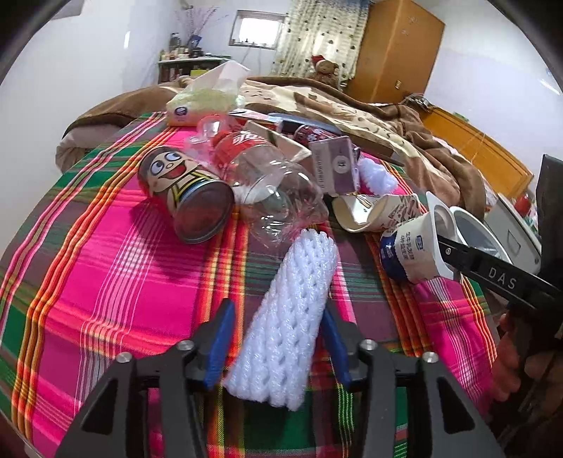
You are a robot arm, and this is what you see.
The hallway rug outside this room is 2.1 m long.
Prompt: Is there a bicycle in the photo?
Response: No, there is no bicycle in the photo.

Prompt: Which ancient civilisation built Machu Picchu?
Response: Machu Picchu was built by the Inca.

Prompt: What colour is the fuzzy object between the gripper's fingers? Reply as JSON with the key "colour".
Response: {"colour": "white"}

Prompt: please estimate depth for the plaid cloth near (105, 264)
No need to be exact. Reply in plain English.
Response: The camera is 12cm from the plaid cloth near (105, 264).

Prompt: how far away is the crushed paper cup near (380, 211) from the camera in this shot
No need to be exact. Reply in plain English.
Response: That's 17cm.

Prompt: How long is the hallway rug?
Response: 2.1 m

Prompt: How far is the point at (169, 242) beyond the point at (134, 316) as seen from the camera? No need to be exact. Reply in plain English.
Response: Roughly 4cm farther from the camera.

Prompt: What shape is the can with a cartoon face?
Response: A cylinder

